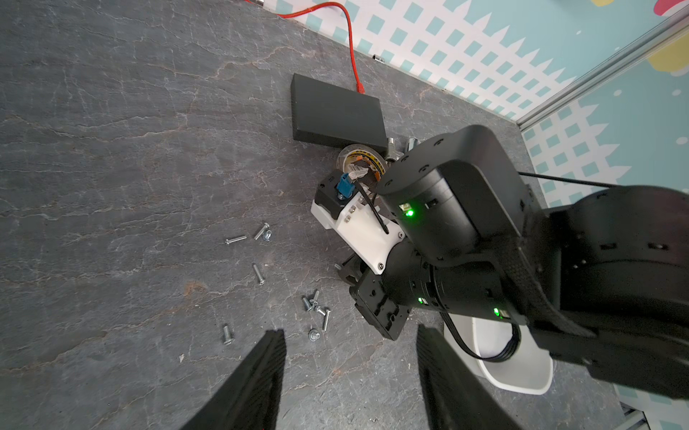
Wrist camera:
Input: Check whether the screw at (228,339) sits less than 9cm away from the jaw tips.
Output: no
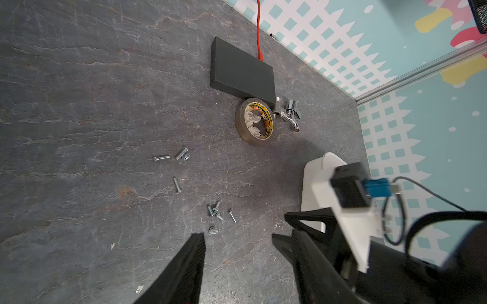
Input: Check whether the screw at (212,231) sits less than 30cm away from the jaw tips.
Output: yes
